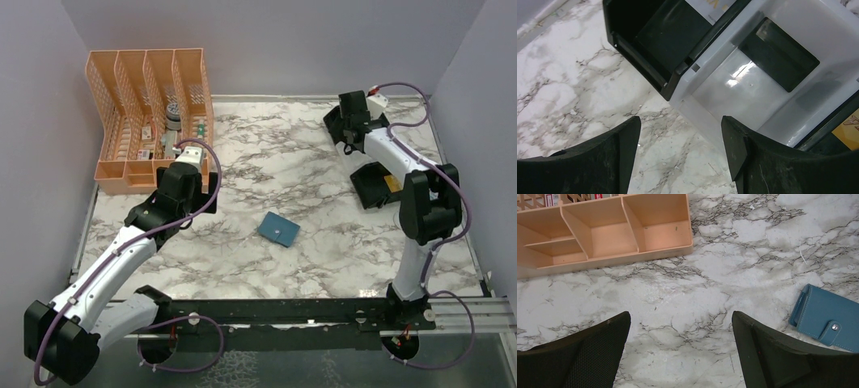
Q1. The black credit card seen at (778, 54) — depth?
A1. about 0.226 meters

Q2. The gold card seen at (848, 131) — depth?
A2. about 0.212 meters

Q3. The point at (591, 91) — depth?
A3. about 0.280 meters

Q4. The black-and-white tray seen at (718, 93) — depth?
A4. about 0.243 meters

